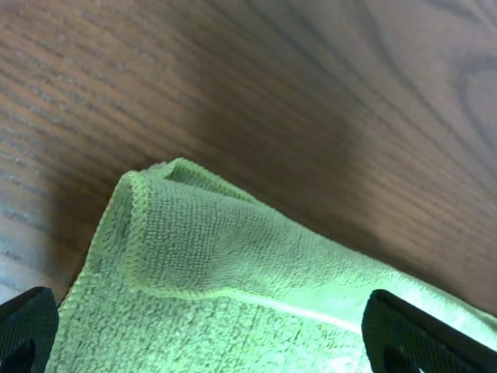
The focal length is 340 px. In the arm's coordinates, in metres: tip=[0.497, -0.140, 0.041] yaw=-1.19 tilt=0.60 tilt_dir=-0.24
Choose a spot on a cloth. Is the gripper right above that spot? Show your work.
Cloth: at (216, 290)
Going straight down, the gripper lands at: (174, 280)
Error right in the picture ≈ 0.019 m
Error up in the picture ≈ -0.007 m
Picture right, in the arm's axes = (cos(yaw), sin(yaw)) = (cos(-1.19), sin(-1.19)) = (0.372, -0.928)
Picture up, in the arm's axes = (-sin(yaw), cos(yaw)) = (0.928, 0.372)
Move = error right × picture right + error up × picture up = 0.019 × (0.372, -0.928) + (-0.007) × (0.928, 0.372) = (0.001, -0.020) m
Target = tip + move = (0.497, -0.140) + (0.001, -0.020) = (0.498, -0.160) m
Distance to move = √(0.001² + (-0.020)²) = 0.02002 m
Lined up (within 0.02 m)? 0.02002 ≥ 0.02, so no
